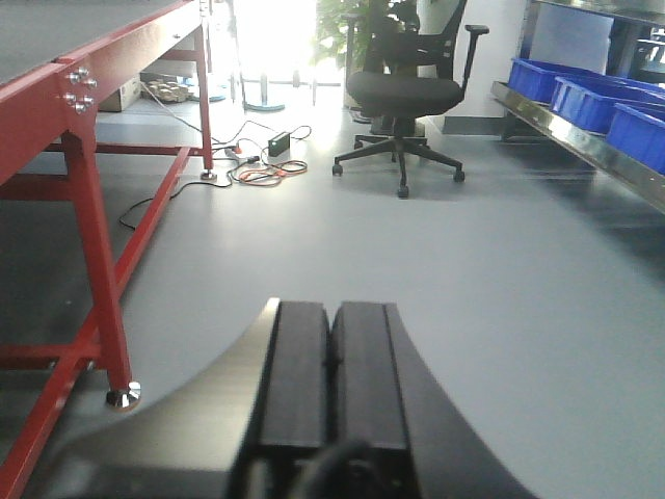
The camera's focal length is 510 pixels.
Does the spot at [143, 239] fall at a range of less than 0.71 m from the camera? (yes/no)

No.

Report the depth value at the spot at [523, 210].

I'd say 2.22 m.

Let me know the depth of the spot at [398, 415].

Depth: 0.08 m.

How much distance separates the camera from the spot at [250, 98]?

It's 3.55 m away.

Out of the spot at [342, 322] and the spot at [637, 102], which is closer in?

It looks like the spot at [342, 322] is nearer.

camera to the spot at [233, 188] distance pls

Maybe 2.31 m.

How long would a straight line from the spot at [637, 102] to the spot at [233, 188] be?

1.67 m or so.

